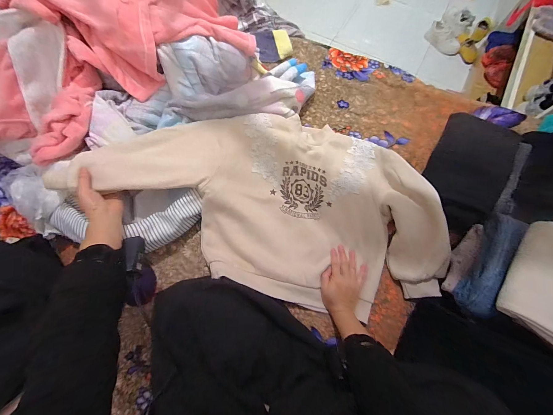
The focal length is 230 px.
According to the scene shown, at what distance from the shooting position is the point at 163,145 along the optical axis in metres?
0.55

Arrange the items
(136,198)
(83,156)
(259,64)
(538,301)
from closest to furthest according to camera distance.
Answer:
(538,301)
(83,156)
(136,198)
(259,64)

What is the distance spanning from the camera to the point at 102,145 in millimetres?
521

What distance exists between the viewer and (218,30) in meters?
0.59

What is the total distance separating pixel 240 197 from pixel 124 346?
398 millimetres

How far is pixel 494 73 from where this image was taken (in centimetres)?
124.3

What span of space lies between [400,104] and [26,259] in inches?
38.87

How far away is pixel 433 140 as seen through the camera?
2.152 ft

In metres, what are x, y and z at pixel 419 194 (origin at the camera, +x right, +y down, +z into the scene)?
(0.332, -0.030, 0.544)

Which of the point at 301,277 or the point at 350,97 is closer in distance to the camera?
the point at 301,277

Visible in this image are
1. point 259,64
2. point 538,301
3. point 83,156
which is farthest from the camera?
point 259,64

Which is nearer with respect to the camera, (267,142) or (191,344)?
(191,344)

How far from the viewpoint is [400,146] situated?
0.65m

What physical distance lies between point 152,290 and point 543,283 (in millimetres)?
742

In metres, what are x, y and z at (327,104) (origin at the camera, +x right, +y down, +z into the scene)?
(0.153, -0.311, 0.708)

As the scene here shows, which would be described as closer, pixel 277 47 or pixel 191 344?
pixel 191 344

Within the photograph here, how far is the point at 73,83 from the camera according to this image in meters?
0.57

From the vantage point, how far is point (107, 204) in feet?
1.48

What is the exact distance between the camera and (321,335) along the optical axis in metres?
0.53

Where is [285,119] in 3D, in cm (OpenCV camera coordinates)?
(2.4, -22.8, 60.7)

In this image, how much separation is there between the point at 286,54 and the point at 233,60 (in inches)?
7.99

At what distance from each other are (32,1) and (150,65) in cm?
22.2

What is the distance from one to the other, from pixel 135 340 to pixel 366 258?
54.8 cm
